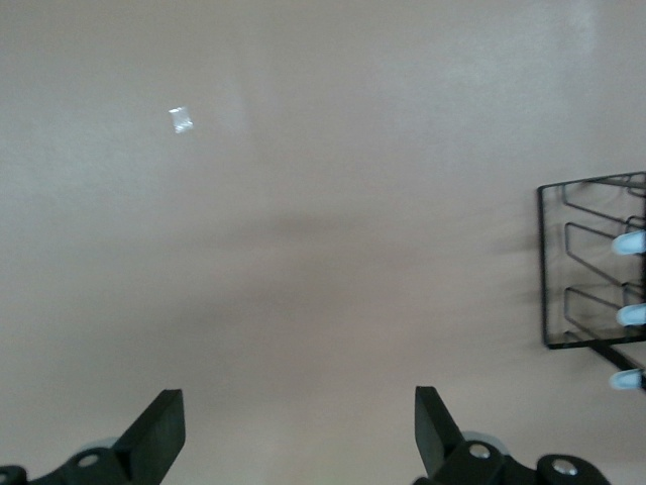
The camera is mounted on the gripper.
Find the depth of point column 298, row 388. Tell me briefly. Roughly 60.4 centimeters from the viewpoint.
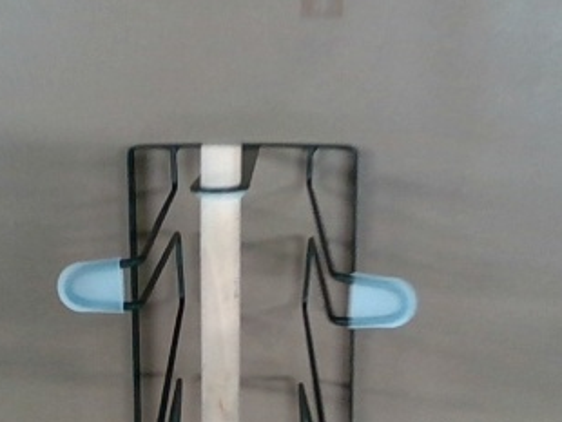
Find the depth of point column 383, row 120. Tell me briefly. Roughly 40.1 centimeters from the viewpoint.
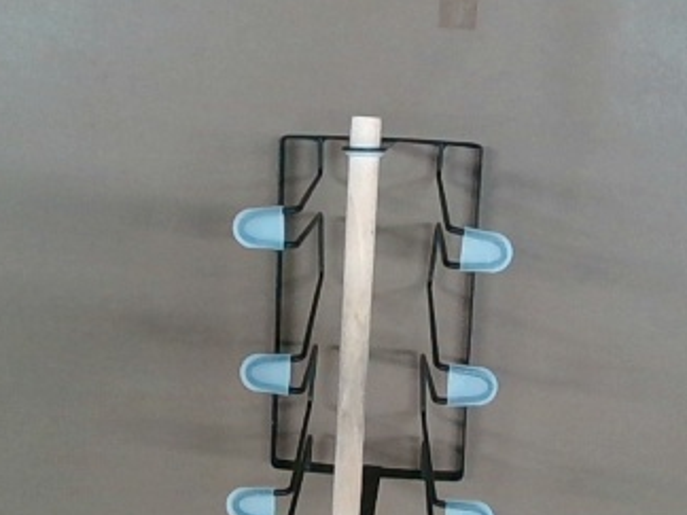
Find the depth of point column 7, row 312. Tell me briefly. Roughly 58.1 centimeters from the viewpoint.
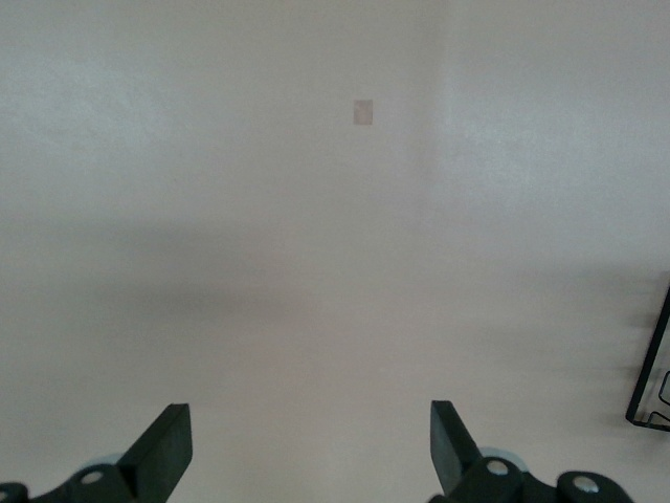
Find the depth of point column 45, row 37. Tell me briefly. Roughly 48.4 centimeters from the viewpoint.
